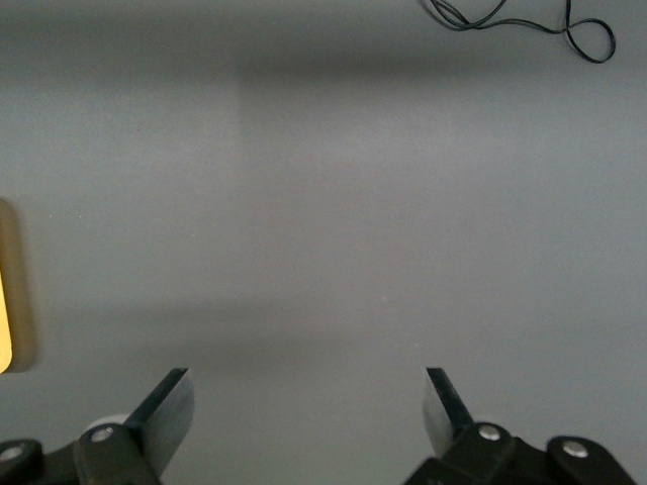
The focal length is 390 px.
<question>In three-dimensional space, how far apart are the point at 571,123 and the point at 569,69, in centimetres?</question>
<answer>7.4</answer>
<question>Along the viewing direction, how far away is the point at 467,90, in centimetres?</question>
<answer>54.0</answer>
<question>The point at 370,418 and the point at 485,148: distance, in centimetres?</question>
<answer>43.8</answer>
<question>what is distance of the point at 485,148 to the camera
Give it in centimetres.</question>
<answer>55.0</answer>
